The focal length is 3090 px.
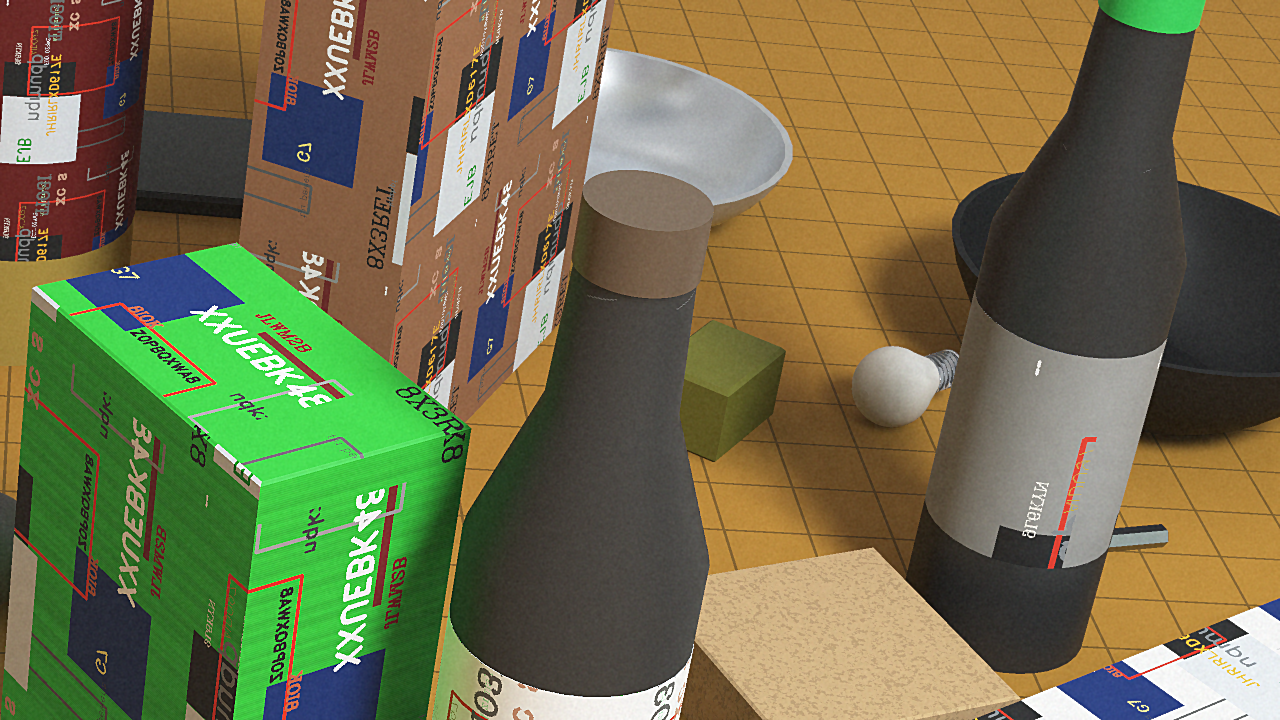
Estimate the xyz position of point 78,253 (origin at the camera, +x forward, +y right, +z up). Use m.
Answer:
(1.029, -0.187, 0.035)

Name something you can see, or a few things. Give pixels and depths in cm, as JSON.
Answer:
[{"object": "bottle", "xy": [594, 489], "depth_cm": 70.9}]

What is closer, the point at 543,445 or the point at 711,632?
the point at 543,445

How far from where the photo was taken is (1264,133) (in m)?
1.388

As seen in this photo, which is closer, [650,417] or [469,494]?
[650,417]

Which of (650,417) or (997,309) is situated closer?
(650,417)

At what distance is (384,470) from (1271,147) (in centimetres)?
73.3

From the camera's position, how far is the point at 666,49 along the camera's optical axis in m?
1.363

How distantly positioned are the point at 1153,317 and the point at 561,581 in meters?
0.275

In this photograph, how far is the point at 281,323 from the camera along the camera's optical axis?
2.562ft

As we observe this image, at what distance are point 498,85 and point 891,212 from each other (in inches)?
12.49

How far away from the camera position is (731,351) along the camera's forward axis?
106.8 centimetres

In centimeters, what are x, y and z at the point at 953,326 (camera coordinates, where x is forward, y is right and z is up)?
(117.5, 11.9, 1.3)

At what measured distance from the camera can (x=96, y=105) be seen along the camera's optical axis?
1005 mm

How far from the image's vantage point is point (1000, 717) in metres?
0.903

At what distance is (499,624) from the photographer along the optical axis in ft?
2.372

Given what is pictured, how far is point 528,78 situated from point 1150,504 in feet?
0.883

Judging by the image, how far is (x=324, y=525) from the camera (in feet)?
2.410
